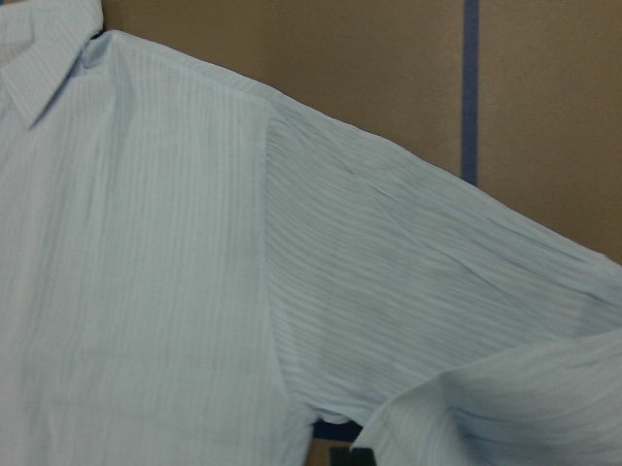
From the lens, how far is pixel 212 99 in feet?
1.094

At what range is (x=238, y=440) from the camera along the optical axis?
10.81 inches

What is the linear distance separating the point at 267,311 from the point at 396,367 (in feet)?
0.281

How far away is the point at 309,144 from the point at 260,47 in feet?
0.296

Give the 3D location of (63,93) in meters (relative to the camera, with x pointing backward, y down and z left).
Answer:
(-0.359, -0.111, 0.199)

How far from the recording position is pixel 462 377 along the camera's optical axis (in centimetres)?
22.8

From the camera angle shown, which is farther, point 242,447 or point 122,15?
point 122,15

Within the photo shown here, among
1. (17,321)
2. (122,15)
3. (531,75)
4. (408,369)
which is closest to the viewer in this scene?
(408,369)

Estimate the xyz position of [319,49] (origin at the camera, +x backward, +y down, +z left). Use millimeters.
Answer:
(-327, -133, -5)

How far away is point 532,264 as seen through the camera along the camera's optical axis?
0.883 feet

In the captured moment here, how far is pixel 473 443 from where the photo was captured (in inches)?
9.62

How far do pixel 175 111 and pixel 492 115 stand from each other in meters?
0.225

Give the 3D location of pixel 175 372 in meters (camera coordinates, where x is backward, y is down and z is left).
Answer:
(-0.291, 0.091, 0.088)

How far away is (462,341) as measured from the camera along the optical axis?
0.267 m

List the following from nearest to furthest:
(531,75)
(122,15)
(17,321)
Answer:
1. (531,75)
2. (17,321)
3. (122,15)

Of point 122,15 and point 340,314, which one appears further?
point 122,15

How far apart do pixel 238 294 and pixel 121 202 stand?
0.116 m

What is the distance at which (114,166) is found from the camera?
1.106 feet

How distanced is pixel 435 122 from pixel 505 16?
91mm

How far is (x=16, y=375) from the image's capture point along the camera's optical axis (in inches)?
12.28

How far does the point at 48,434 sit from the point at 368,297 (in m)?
0.232

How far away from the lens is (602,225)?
0.876 ft
